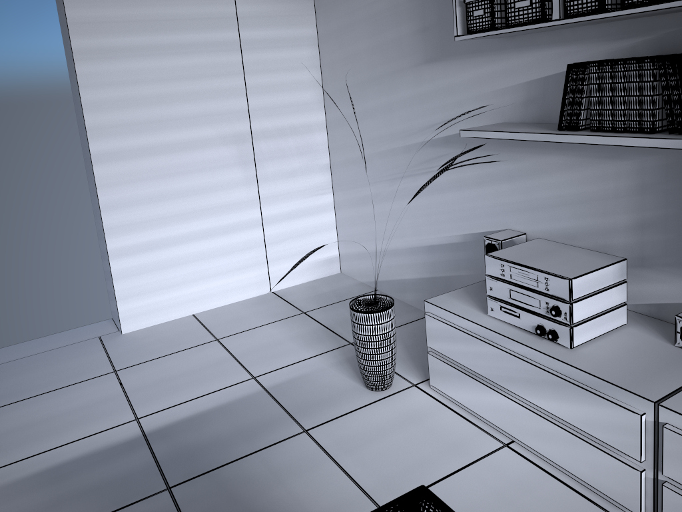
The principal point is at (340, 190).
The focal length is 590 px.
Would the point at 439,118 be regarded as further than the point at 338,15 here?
No

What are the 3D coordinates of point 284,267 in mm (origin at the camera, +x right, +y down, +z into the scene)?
(-426, 575, 4387)

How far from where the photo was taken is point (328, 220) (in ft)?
14.9

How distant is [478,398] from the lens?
8.19 ft

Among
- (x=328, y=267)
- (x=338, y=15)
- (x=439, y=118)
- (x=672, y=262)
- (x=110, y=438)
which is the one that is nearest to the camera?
(x=672, y=262)

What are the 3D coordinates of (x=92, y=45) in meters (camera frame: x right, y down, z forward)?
(-1.50, -0.88, 3.56)

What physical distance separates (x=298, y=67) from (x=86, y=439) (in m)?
2.70

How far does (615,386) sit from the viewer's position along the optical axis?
6.25 ft

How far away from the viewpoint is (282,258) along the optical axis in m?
4.37

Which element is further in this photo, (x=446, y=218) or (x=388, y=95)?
(x=388, y=95)

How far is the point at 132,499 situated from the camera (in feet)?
7.42

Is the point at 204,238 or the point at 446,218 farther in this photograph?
the point at 204,238

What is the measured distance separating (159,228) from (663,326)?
2.94 m

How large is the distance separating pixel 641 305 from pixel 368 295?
1.21 metres

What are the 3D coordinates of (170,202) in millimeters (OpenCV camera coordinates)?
(-1132, 78, 3905)

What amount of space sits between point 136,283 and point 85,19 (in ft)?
5.49

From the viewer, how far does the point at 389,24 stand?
353cm

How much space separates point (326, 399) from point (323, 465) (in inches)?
19.2

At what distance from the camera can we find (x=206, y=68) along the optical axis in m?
3.92

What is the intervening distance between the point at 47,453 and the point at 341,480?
1.36m

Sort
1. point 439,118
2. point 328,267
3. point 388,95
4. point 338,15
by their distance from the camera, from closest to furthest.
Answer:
point 439,118 < point 388,95 < point 338,15 < point 328,267

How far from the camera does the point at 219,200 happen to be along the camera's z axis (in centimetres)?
407

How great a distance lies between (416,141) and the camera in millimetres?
3504
